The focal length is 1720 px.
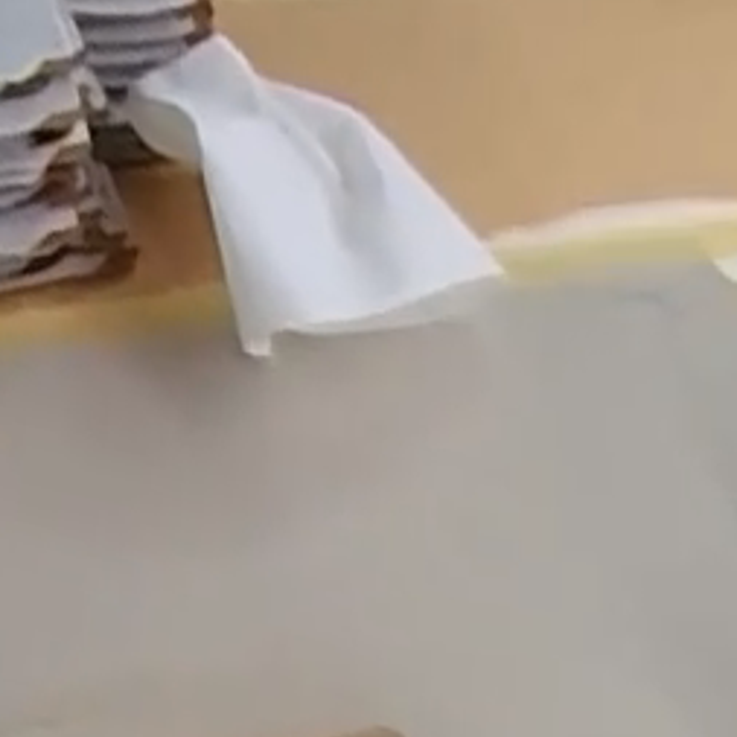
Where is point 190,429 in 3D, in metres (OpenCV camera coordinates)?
(-0.051, 0.017, 0.487)

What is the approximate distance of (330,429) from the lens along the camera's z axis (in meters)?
0.498

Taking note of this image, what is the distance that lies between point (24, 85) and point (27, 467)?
10.5 centimetres

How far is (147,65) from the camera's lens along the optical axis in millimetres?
523

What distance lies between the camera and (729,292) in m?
0.547

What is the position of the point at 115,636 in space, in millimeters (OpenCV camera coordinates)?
(-65, 69, 440)

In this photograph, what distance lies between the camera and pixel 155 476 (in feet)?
1.559

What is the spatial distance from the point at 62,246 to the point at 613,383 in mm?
169

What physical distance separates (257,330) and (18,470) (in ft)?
0.252

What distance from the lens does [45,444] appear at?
0.476 metres

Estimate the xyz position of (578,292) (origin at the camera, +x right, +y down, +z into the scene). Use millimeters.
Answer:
(64, -23, 535)

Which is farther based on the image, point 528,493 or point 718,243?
point 718,243

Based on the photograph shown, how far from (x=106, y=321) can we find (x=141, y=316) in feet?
0.035

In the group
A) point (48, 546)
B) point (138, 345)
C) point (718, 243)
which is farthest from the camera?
point (718, 243)

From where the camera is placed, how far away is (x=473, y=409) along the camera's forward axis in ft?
1.668

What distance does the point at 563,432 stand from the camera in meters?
0.508

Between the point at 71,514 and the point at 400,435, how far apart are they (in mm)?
99

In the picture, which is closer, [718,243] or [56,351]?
[56,351]

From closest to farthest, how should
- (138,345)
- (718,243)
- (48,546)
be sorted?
1. (48,546)
2. (138,345)
3. (718,243)

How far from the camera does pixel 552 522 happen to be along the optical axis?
1.622 feet

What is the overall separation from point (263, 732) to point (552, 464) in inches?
5.00

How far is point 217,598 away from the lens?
45.4cm
